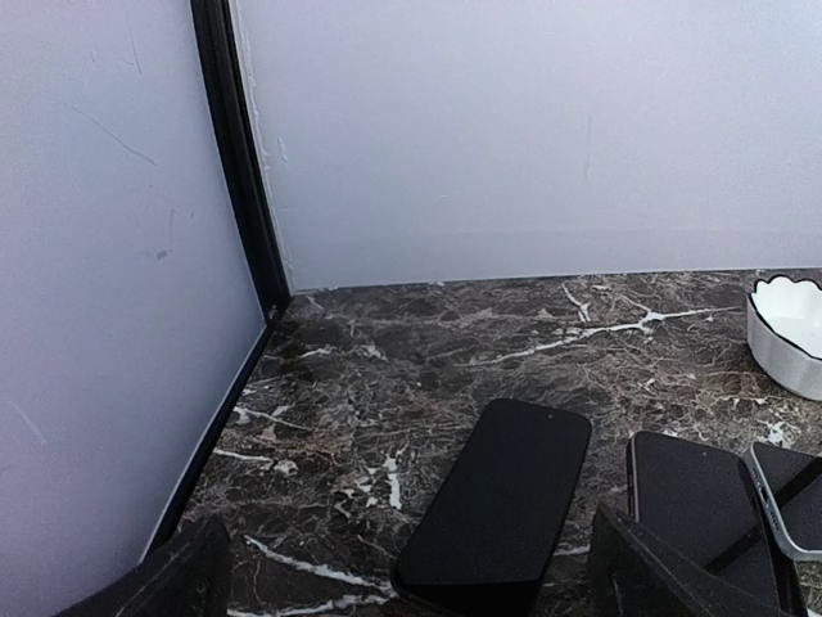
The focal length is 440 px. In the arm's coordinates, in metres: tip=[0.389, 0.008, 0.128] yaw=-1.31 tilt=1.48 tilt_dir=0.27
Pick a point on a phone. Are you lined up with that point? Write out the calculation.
Phone: pixel (475, 558)
Spot straight below the gripper: below the picture
Gap right in the picture: about 0.021 m
Gap up in the picture: about 0.053 m
Picture right, in the arm's axes = (cos(yaw), sin(yaw)) = (cos(-1.31), sin(-1.31)) = (0.258, -0.966)
Picture up, in the arm's axes = (-sin(yaw), cos(yaw)) = (0.966, 0.258)
Move = gap right * picture right + gap up * picture up = 0.021 * (0.258, -0.966) + 0.053 * (0.966, 0.258) = (0.057, -0.007) m
New position = tip + move = (0.389, 0.008) + (0.057, -0.007) = (0.446, 0.001) m
Length of the move = sqrt(0.057^2 + (-0.007)^2) = 0.057 m
Lined up (within 0.02 m)? 0.057 >= 0.02, so no
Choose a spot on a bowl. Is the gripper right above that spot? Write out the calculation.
Bowl: pixel (784, 305)
Spot straight below the gripper: below the picture
Gap right in the picture: about 0.338 m
Gap up in the picture: about 0.209 m
Picture right, in the arm's axes = (cos(yaw), sin(yaw)) = (cos(-1.31), sin(-1.31)) = (0.258, -0.966)
Picture up, in the arm's axes = (-sin(yaw), cos(yaw)) = (0.966, 0.258)
Move = gap right * picture right + gap up * picture up = 0.338 * (0.258, -0.966) + 0.209 * (0.966, 0.258) = (0.289, -0.273) m
New position = tip + move = (0.389, 0.008) + (0.289, -0.273) = (0.678, -0.265) m
Length of the move = sqrt(0.289^2 + (-0.273)^2) = 0.398 m
Lined up (within 0.02 m)? 0.398 >= 0.02, so no
